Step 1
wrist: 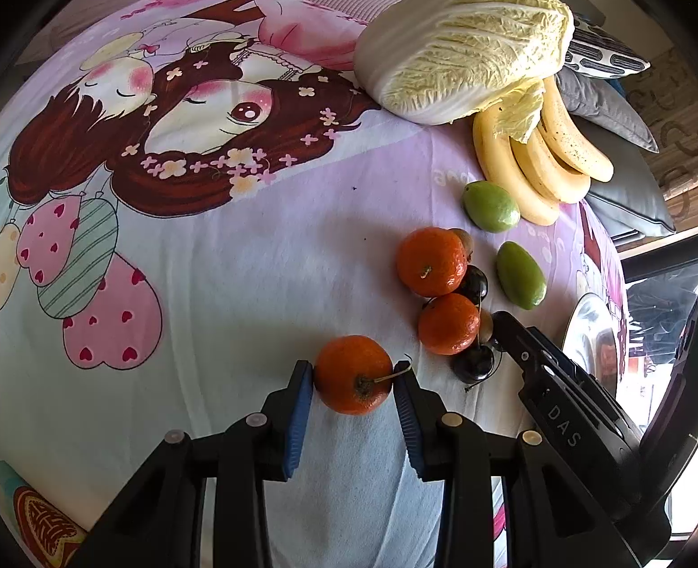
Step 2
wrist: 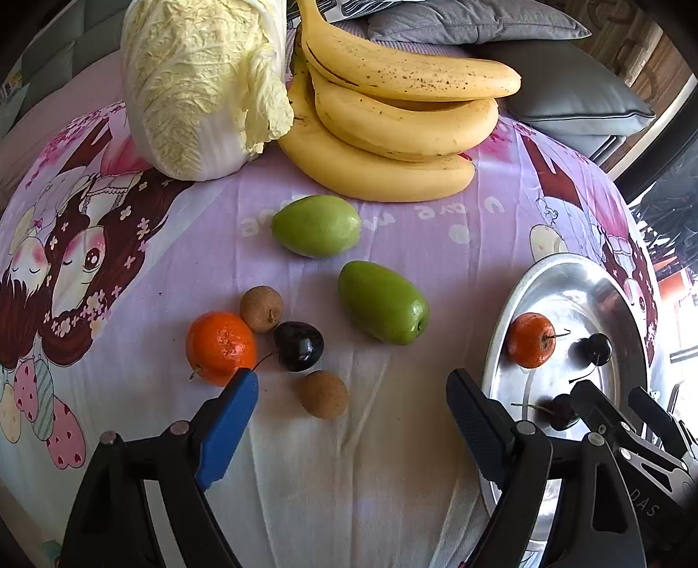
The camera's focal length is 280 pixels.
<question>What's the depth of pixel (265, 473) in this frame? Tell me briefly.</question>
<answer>12.2 cm, roughly.</answer>
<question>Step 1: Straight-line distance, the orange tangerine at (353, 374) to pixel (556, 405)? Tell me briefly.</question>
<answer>About 8.7 cm apart.</answer>
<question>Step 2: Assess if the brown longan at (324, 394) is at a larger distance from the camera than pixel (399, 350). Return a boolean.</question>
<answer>false</answer>
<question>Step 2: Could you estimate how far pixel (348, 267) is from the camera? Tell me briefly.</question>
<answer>Roughly 15.4 cm from the viewpoint.</answer>
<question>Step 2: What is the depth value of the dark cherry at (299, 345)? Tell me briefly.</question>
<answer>Maybe 13.8 cm.</answer>
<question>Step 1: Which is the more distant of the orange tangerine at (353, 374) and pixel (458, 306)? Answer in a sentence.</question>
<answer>Pixel (458, 306) is further away.</answer>
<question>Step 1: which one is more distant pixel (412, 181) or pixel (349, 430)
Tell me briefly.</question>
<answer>Looks like pixel (412, 181).</answer>
